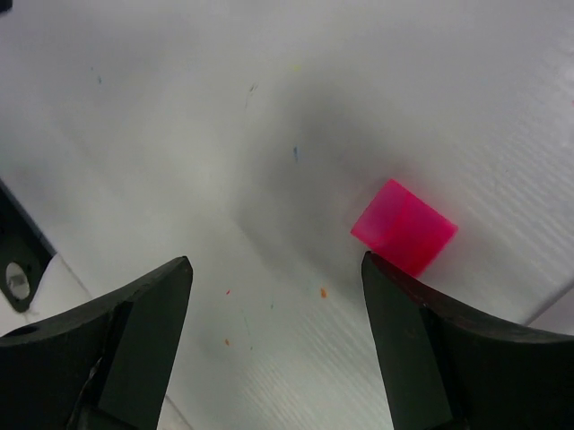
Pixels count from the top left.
Estimate how far from the lens the surface at (374, 164) is. Measure in millimetres. -> 142
What is the distance between the camera and the surface at (269, 410), in millimetres? -> 191
how far away is the surface at (136, 159) from the camera in this shot
Measure in millimetres. -> 199
From the surface at (4, 116), how far is the surface at (269, 410), in millimetres? -> 264
